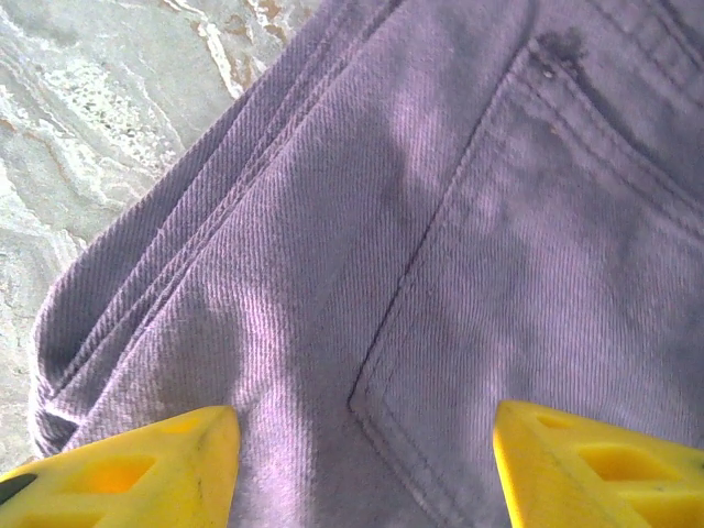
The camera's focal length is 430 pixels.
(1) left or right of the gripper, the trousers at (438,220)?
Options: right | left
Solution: right
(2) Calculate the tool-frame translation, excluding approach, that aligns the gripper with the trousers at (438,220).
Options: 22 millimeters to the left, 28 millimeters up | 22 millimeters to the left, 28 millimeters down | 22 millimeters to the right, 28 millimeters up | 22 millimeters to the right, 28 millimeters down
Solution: 22 millimeters to the right, 28 millimeters up
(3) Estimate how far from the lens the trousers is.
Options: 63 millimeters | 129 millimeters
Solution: 129 millimeters
